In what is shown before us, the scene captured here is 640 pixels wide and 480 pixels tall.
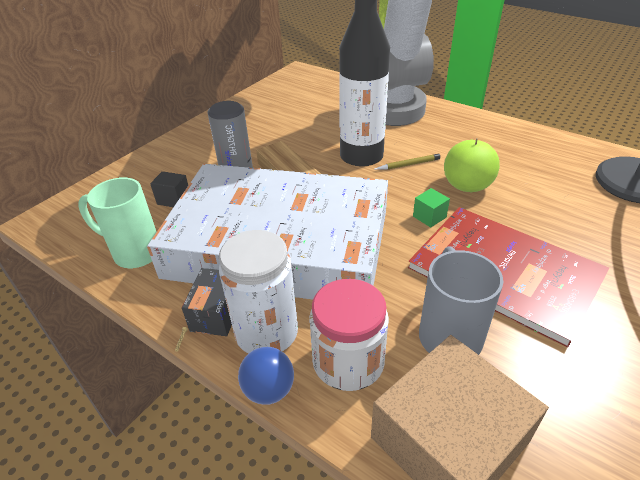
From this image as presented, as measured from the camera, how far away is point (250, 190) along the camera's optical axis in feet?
2.243

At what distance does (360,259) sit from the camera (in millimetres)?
574

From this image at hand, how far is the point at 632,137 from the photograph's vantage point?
86.17 inches

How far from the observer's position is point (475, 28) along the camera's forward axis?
2.112 m

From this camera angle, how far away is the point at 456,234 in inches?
26.39

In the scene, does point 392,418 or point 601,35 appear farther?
point 601,35

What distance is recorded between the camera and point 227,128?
705 millimetres

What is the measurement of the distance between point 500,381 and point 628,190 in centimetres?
45.5

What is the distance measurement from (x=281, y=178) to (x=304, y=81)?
1.517 ft

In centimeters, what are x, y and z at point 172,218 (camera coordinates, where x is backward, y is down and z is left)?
(-64.3, -2.8, 19.4)

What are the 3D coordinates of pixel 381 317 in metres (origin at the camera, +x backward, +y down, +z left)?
(-0.462, 0.073, -0.058)

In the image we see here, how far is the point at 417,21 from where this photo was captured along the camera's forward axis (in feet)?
2.608

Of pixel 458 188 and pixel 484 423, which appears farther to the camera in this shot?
pixel 458 188

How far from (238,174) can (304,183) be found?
0.331 ft

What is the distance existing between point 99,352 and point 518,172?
0.924 m

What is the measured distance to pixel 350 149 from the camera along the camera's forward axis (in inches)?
31.93

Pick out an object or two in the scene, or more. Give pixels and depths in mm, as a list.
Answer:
- jar (348, 334): 450 mm
- ball (266, 375): 471 mm

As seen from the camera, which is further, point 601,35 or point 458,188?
point 601,35
